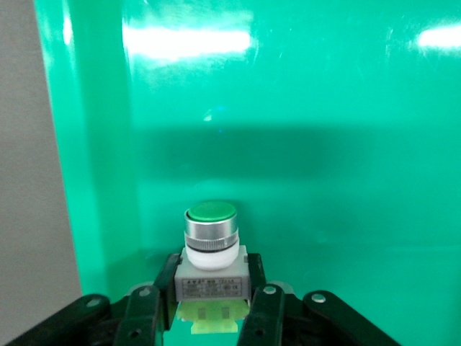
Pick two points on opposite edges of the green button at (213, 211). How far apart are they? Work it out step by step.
True size ~ 2.5 cm
Edges: (188, 211), (235, 211)
Size in pixels = 235 - 188 = 47 px
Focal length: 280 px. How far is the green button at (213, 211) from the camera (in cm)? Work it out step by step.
Depth = focal length * true size / size in pixels = 280 * 2.5 / 47 = 14.9 cm
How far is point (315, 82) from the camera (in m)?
0.145
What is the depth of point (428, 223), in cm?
16.8
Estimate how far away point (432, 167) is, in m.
0.158
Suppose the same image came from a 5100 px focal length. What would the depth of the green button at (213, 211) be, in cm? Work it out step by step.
Depth = focal length * true size / size in pixels = 5100 * 2.5 / 47 = 271.3 cm
